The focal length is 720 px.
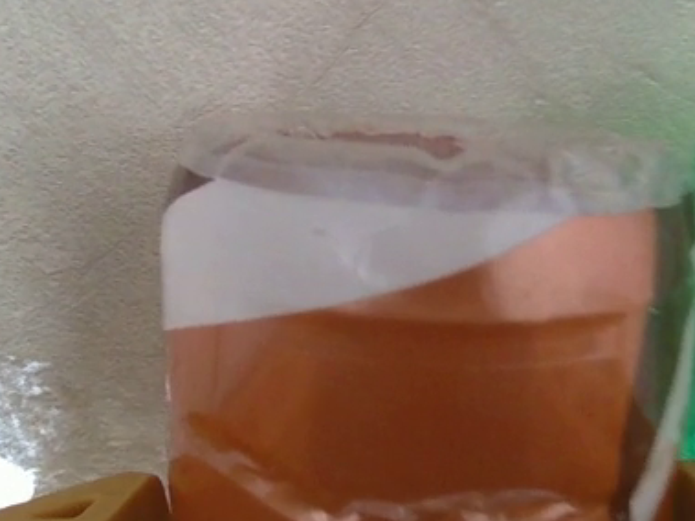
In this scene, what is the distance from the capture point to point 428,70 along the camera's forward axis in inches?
4.60

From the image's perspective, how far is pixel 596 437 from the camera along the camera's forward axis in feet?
0.197

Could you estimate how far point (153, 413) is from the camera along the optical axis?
11.6cm

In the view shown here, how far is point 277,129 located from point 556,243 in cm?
6.6

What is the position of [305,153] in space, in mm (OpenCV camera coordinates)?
(-3, -9, 60)

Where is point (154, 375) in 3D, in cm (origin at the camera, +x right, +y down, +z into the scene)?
(-3.0, 1.8, 11.6)

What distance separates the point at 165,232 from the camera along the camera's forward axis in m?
0.070

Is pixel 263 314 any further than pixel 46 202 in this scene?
No

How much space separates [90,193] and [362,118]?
43 millimetres

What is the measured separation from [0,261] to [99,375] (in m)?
0.022

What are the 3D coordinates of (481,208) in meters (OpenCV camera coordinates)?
(0.010, -0.004, 0.054)

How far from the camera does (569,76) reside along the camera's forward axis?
121 millimetres

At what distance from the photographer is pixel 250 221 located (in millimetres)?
60

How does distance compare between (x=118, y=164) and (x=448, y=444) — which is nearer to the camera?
(x=448, y=444)

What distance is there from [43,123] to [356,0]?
51 millimetres

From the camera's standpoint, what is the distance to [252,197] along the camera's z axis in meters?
0.060

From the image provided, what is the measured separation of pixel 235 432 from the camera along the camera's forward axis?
0.063 meters

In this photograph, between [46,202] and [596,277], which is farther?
[46,202]

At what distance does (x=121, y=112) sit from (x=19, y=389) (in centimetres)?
4.5

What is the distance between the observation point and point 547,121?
0.398 ft
